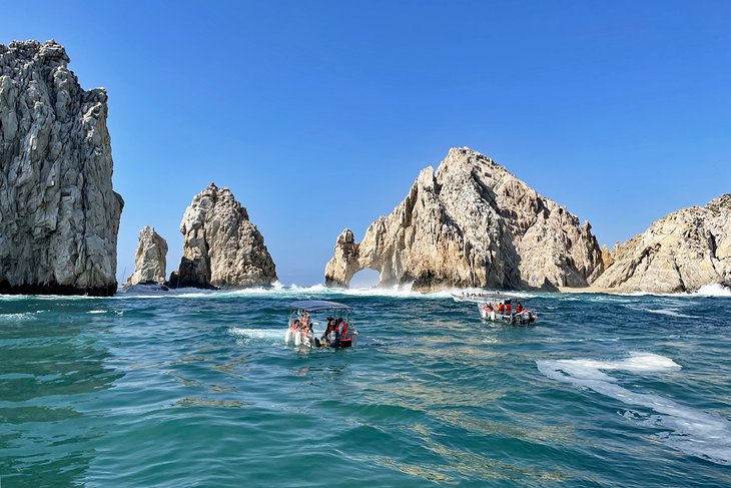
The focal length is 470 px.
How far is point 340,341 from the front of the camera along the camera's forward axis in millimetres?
26266

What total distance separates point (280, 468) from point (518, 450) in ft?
19.0

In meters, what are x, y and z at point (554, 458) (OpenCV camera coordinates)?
(4.45, 5.05, 11.19)

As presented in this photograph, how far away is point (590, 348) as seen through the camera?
27.9m

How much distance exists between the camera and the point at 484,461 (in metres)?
10.9

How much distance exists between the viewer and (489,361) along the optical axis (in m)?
23.4

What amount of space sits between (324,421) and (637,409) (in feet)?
34.1

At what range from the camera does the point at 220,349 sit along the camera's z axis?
25656mm

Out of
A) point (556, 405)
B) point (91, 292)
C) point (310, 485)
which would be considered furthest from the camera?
point (91, 292)

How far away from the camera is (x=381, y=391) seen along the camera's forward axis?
17172 mm

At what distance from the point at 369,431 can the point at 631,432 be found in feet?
24.4

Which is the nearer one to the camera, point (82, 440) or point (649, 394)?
point (82, 440)

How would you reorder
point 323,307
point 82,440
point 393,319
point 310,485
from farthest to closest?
point 393,319 → point 323,307 → point 82,440 → point 310,485

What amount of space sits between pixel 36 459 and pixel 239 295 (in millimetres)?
68504

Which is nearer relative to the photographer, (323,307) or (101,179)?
(323,307)

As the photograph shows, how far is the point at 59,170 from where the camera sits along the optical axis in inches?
2655

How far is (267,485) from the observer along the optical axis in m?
9.18

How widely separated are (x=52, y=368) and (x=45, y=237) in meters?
56.1

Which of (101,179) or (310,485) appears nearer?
(310,485)

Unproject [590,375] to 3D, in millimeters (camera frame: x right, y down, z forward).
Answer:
(9693, 5656, 20469)

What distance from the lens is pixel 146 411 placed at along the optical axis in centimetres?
1373

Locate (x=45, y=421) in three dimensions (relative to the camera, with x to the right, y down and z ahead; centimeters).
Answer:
(-866, 480, 1285)

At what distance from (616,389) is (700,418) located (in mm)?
3505
